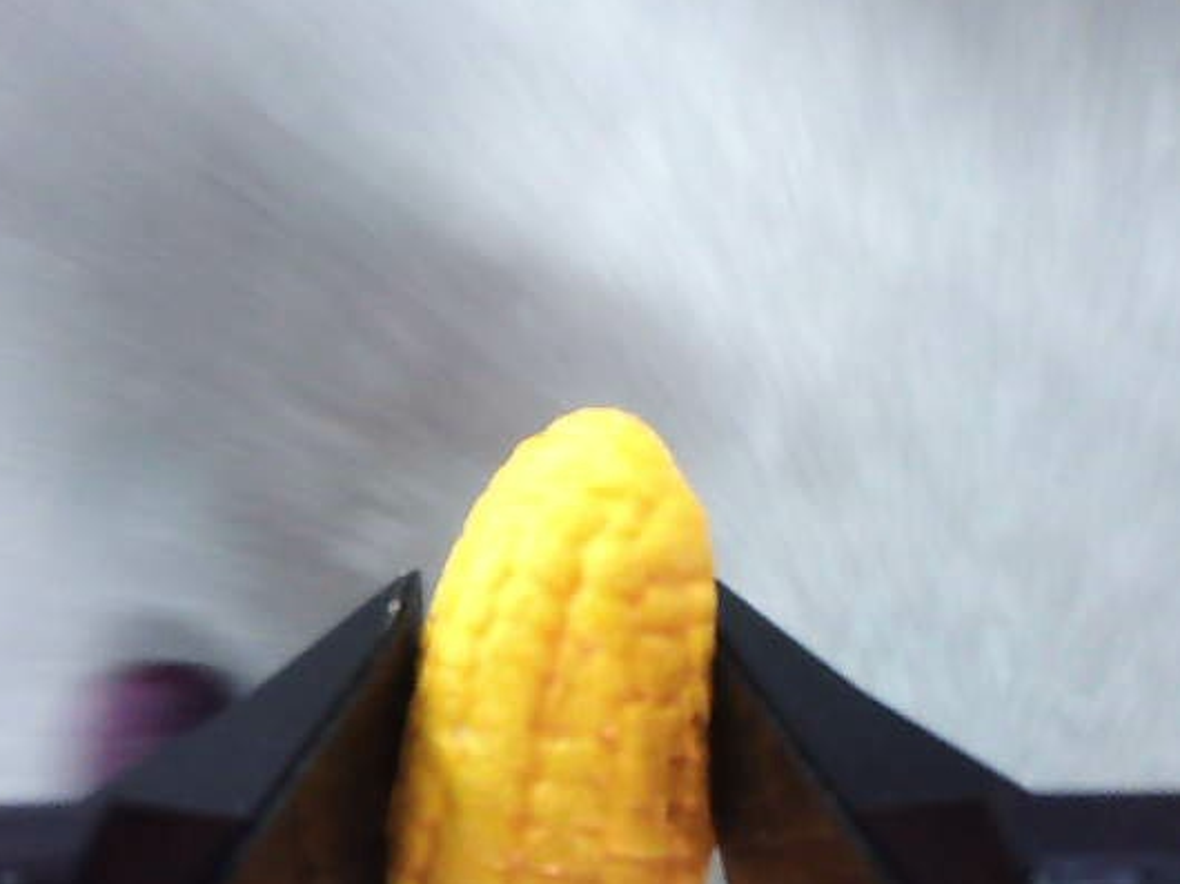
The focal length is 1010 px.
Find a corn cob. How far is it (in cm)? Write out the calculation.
Position in the image: (568, 669)
Edges: (420, 669), (711, 672)
Apparent span = sqrt((711 - 420)**2 + (672 - 669)**2) = 291 px
Real span ~ 3.0 cm
Distance from the camera = focal length * real span / apparent span = 1010 * 3.0 / 291 = 10.4 cm
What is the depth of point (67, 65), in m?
0.261
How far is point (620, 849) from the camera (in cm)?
9.4
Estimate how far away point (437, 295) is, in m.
0.242
